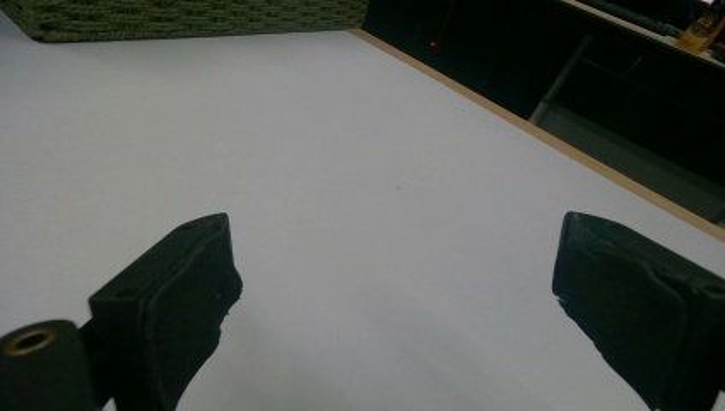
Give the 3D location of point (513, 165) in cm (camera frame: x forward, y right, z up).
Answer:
(34.4, 14.1, 3.7)

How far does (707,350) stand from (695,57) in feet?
3.82

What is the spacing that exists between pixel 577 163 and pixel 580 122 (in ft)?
4.49

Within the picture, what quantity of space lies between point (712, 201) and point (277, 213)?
180.1 centimetres

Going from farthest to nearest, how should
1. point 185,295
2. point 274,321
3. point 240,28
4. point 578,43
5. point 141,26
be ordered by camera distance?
point 578,43 > point 240,28 > point 141,26 > point 274,321 > point 185,295

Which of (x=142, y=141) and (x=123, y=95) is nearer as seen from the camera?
(x=142, y=141)

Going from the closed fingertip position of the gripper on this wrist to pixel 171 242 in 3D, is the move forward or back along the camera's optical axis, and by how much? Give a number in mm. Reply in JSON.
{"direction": "back", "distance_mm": 36}

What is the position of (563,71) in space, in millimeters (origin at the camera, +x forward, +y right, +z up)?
(1430, 780, 518)

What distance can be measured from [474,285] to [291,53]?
299 millimetres

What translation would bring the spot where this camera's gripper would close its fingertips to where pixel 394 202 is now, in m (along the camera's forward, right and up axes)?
(0.133, 0.012, 0.008)

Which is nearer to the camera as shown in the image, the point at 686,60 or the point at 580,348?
the point at 580,348

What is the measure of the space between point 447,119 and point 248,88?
19.5cm

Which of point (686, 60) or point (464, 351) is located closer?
point (464, 351)

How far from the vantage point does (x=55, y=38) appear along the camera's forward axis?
10.64 inches

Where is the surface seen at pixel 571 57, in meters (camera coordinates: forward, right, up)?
(1.394, 0.793, 0.557)

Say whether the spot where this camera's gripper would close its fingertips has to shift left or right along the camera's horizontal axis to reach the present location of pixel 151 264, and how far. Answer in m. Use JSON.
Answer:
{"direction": "left", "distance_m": 0.047}

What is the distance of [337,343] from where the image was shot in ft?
0.52

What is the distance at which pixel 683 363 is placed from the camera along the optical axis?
0.199ft

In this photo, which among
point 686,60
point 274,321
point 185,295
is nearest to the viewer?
point 185,295

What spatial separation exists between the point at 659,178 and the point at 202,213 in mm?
1799

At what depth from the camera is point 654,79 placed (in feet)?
4.51

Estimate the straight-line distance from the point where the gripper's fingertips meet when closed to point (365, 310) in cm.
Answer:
7.7

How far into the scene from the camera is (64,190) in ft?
0.58

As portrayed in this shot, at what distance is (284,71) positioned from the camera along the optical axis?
1.145ft

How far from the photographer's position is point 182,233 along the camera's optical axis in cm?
7.9

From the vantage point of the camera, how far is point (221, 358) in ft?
0.46

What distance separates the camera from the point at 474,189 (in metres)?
0.29
